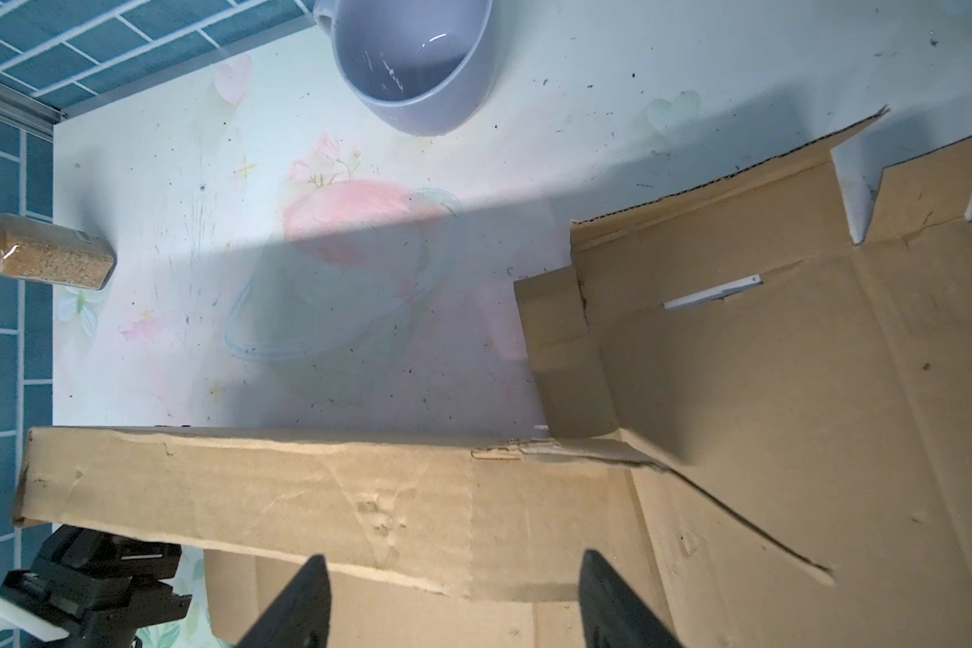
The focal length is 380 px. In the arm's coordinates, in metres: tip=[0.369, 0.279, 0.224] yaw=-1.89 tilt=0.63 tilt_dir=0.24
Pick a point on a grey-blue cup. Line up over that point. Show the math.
Grey-blue cup: at (415, 50)
Spot straight below the gripper: (488, 515)
Offset right in the image ≈ -0.098 m
Offset up in the image ≈ 0.298 m
Image right, in the arm's axes = (cos(yaw), sin(yaw)) = (cos(-1.89), sin(-1.89)) = (-0.314, -0.949)
Image up, in the arm's axes = (-sin(yaw), cos(yaw)) = (0.949, -0.314)
Move = offset right × image right + offset up × image up = -0.098 × (-0.314, -0.949) + 0.298 × (0.949, -0.314) = (0.314, -0.001) m
Goal = tip + move = (0.369, 0.279) + (0.314, -0.001) = (0.683, 0.278) m
Distance to move = √(0.314² + (-0.001)²) = 0.314 m
Lined up to begin with (within 0.02 m)? 0.314 ≥ 0.02, so no
